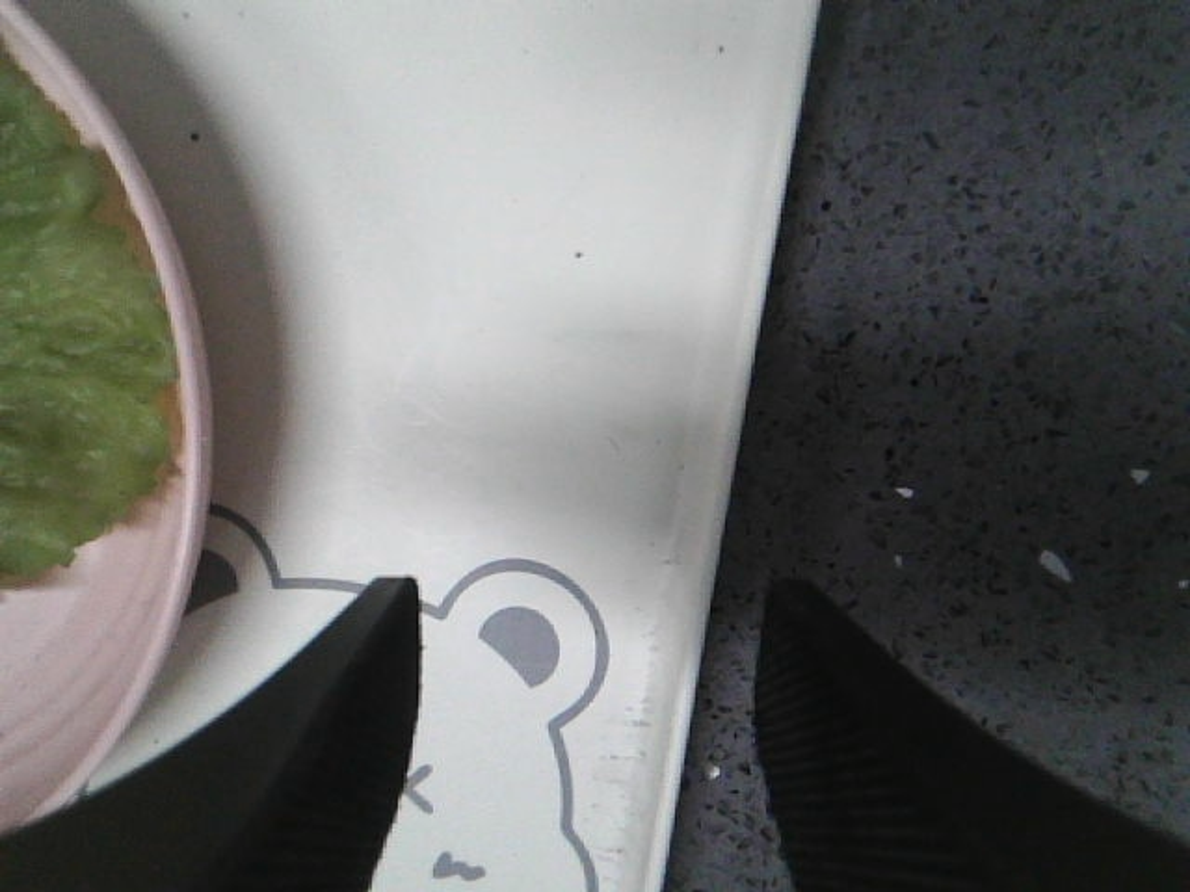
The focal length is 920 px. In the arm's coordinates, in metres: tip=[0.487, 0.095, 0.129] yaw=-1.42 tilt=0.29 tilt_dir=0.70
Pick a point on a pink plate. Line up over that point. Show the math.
Pink plate: at (84, 632)
Where the gripper would land: (640, 535)
Error right in the image ≈ -0.123 m
Error up in the image ≈ -0.029 m
Image right, in the arm's axes = (cos(yaw), sin(yaw)) = (cos(-1.42), sin(-1.42)) = (0.150, -0.989)
Image up, in the arm's axes = (-sin(yaw), cos(yaw)) = (0.989, 0.150)
Move = error right * image right + error up * image up = -0.123 * (0.150, -0.989) + (-0.029) * (0.989, 0.150) = (-0.047, 0.117) m
Goal = tip + move = (0.487, 0.095) + (-0.047, 0.117) = (0.440, 0.212) m
Length of the move = sqrt((-0.047)^2 + 0.117^2) = 0.126 m
Already lined up (within 0.02 m)? 0.126 >= 0.02, so no
